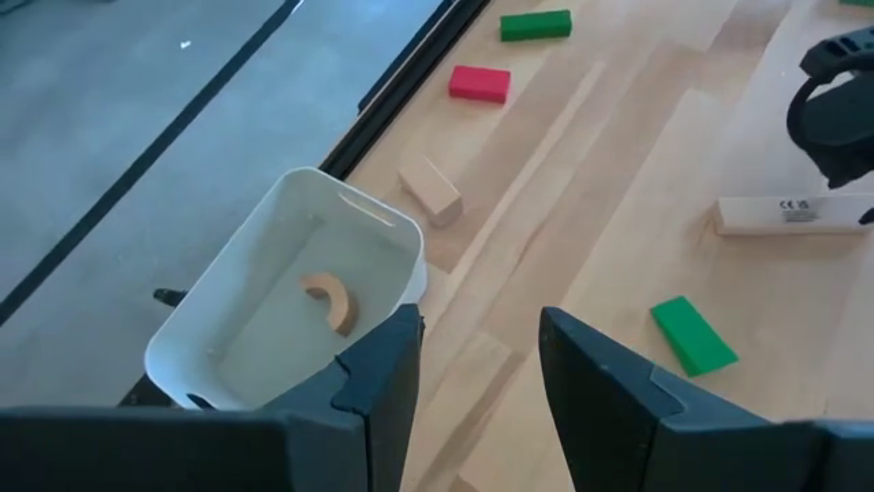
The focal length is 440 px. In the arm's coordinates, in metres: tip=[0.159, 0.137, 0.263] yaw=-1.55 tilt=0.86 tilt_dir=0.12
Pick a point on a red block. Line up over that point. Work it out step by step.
Red block: at (481, 84)
Going straight down, the gripper lands at: (495, 441)
Gap right in the picture ≈ 0.004 m
Gap up in the picture ≈ 0.337 m
Picture right, in the arm's axes = (cos(yaw), sin(yaw)) = (cos(-1.55), sin(-1.55)) = (0.021, -1.000)
Picture up, in the arm's axes = (-sin(yaw), cos(yaw)) = (1.000, 0.021)
Move = gap right * picture right + gap up * picture up = 0.004 * (0.021, -1.000) + 0.337 * (1.000, 0.021) = (0.337, 0.003) m
New position = tip + move = (0.159, 0.137) + (0.337, 0.003) = (0.496, 0.140) m
Length of the move = sqrt(0.337^2 + 0.003^2) = 0.337 m
Lined up to begin with (within 0.02 m)? 0.337 >= 0.02, so no
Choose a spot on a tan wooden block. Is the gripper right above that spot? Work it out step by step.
Tan wooden block: at (426, 183)
Going straight down, the gripper lands at: (495, 441)
Gap right in the picture ≈ -0.051 m
Gap up in the picture ≈ 0.213 m
Picture right, in the arm's axes = (cos(yaw), sin(yaw)) = (cos(-1.55), sin(-1.55)) = (0.021, -1.000)
Picture up, in the arm's axes = (-sin(yaw), cos(yaw)) = (1.000, 0.021)
Move = gap right * picture right + gap up * picture up = -0.051 * (0.021, -1.000) + 0.213 * (1.000, 0.021) = (0.212, 0.055) m
New position = tip + move = (0.159, 0.137) + (0.212, 0.055) = (0.371, 0.192) m
Length of the move = sqrt(0.212^2 + 0.055^2) = 0.219 m
Lined up (within 0.02 m)? 0.219 >= 0.02, so no
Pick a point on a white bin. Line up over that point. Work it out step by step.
White bin: at (243, 340)
Going straight down, the gripper lands at: (495, 441)
Gap right in the picture ≈ -0.220 m
Gap up in the picture ≈ 0.085 m
Picture right, in the arm's axes = (cos(yaw), sin(yaw)) = (cos(-1.55), sin(-1.55)) = (0.021, -1.000)
Picture up, in the arm's axes = (-sin(yaw), cos(yaw)) = (1.000, 0.021)
Move = gap right * picture right + gap up * picture up = -0.220 * (0.021, -1.000) + 0.085 * (1.000, 0.021) = (0.080, 0.222) m
New position = tip + move = (0.159, 0.137) + (0.080, 0.222) = (0.239, 0.359) m
Length of the move = sqrt(0.080^2 + 0.222^2) = 0.236 m
Lined up to begin with (within 0.02 m)? 0.236 >= 0.02, so no
